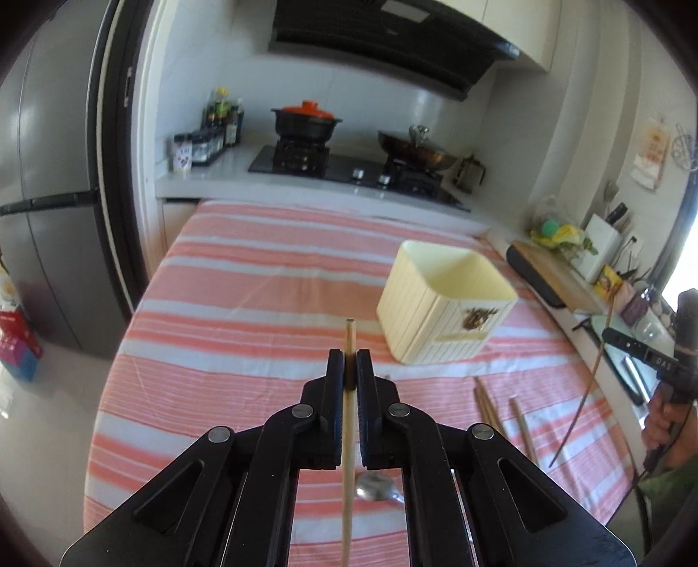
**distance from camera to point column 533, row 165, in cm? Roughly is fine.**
80 cm or so.

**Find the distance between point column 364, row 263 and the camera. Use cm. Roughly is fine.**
Approximately 53 cm.

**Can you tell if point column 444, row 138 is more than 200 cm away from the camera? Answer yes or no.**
No

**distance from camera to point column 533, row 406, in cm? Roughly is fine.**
Somewhere near 33 cm.

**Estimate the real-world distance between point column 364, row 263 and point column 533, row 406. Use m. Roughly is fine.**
Around 0.41 m, point to point.

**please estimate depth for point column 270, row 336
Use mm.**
About 338 mm.

